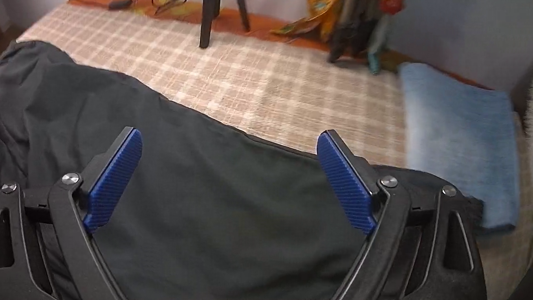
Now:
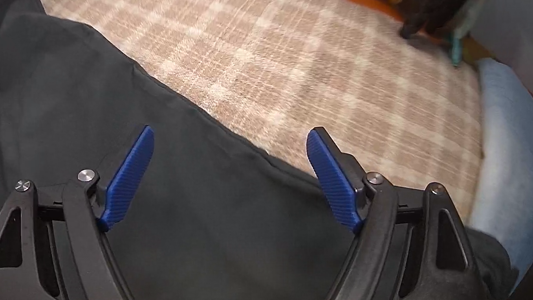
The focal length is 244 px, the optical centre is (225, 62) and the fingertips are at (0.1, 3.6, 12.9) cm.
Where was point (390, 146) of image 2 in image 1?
[323, 126]
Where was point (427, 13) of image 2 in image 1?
[342, 43]
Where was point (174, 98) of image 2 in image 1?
[187, 110]
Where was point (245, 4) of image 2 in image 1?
[223, 55]
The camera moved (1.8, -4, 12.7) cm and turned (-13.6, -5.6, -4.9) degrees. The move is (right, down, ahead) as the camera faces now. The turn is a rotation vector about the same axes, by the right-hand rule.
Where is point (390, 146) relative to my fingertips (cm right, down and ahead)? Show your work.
In image 1: (323, 126)
Lens distortion: too large to triangulate
Depth by eye ≈ 14.4 cm
Right of the camera ≈ 12.4 cm
Down from the camera ≈ 6.3 cm
From the fingertips = (right, down, depth) − fingertips = (12.4, 6.3, 14.4) − (0.1, 3.6, 12.9) = (12.3, 2.7, 1.5) cm
Between the fingers? no
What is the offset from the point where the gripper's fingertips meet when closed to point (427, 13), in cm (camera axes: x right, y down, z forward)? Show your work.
In image 1: (342, 43)
Lens distortion: too large to triangulate
Depth by eye ≈ 16.7 cm
Right of the camera ≈ 19.1 cm
Down from the camera ≈ -4.6 cm
From the fingertips = (right, down, depth) − fingertips = (19.1, -4.6, 16.7) − (0.1, 3.6, 12.9) = (19.0, -8.2, 3.8) cm
Between the fingers? no
